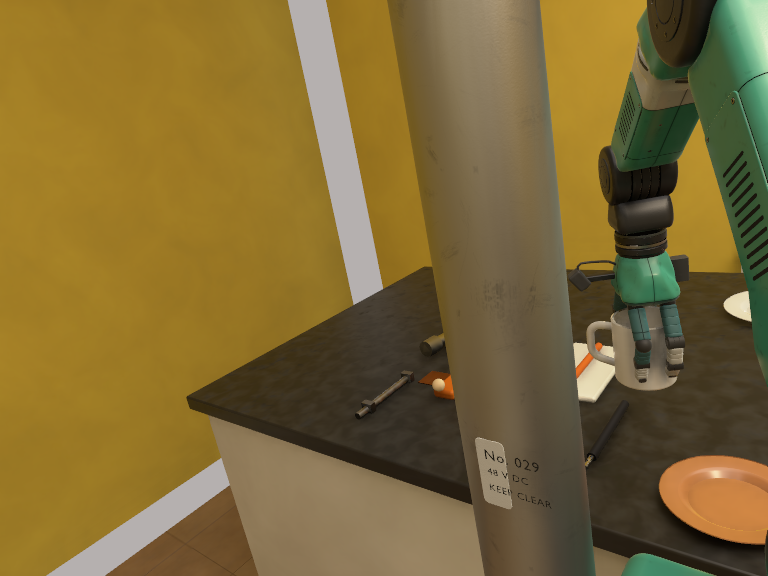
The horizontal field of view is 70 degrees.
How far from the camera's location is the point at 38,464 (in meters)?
2.209

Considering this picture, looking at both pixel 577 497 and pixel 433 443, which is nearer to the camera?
pixel 577 497

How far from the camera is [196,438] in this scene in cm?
275.0

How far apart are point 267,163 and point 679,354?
8.731 feet

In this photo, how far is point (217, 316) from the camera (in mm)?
2813

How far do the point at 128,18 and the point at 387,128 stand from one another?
1.228m

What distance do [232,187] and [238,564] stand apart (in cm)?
176.4

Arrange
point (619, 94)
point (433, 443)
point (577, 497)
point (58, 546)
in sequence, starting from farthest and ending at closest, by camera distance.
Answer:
point (58, 546)
point (619, 94)
point (433, 443)
point (577, 497)

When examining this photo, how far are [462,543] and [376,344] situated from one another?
25.67 inches

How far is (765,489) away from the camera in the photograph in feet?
2.510

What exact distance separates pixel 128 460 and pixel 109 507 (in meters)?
0.207

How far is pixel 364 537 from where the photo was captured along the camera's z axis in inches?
47.46

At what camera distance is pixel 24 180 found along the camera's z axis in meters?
2.130

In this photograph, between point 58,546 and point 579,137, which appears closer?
point 579,137

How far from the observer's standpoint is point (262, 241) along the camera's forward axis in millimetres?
3010

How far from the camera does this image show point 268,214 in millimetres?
3033

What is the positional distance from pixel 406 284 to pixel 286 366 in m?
0.684

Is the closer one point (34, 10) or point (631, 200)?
point (631, 200)

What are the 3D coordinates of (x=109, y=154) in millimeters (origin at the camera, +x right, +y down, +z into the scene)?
(-1186, -577, 2370)

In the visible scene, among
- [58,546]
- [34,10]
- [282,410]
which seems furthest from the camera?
[58,546]

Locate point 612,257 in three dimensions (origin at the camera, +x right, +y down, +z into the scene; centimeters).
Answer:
(86.4, -11.5, 207.4)

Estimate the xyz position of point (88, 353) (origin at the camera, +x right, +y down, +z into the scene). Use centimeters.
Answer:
(-125.9, 27.9, 233.8)

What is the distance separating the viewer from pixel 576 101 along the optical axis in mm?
1964
